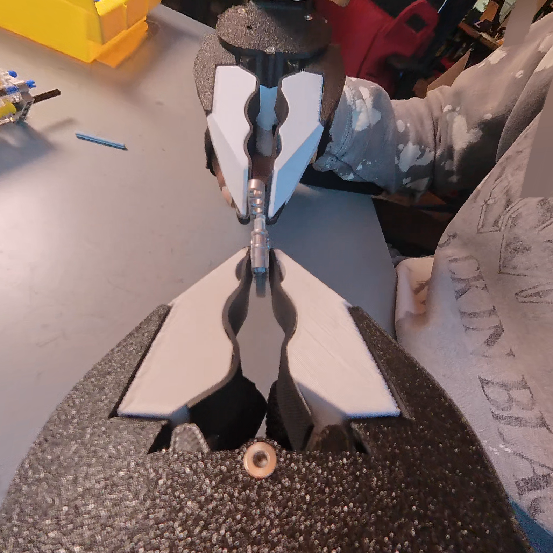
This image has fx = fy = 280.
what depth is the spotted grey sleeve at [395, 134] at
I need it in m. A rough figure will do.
0.32 m.
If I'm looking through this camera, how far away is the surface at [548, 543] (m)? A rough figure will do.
0.18 m.
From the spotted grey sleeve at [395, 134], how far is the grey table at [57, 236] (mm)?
334 mm.
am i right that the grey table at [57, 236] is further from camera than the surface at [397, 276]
No.
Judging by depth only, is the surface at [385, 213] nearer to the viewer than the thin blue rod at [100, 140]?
No.
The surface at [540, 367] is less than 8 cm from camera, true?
No.
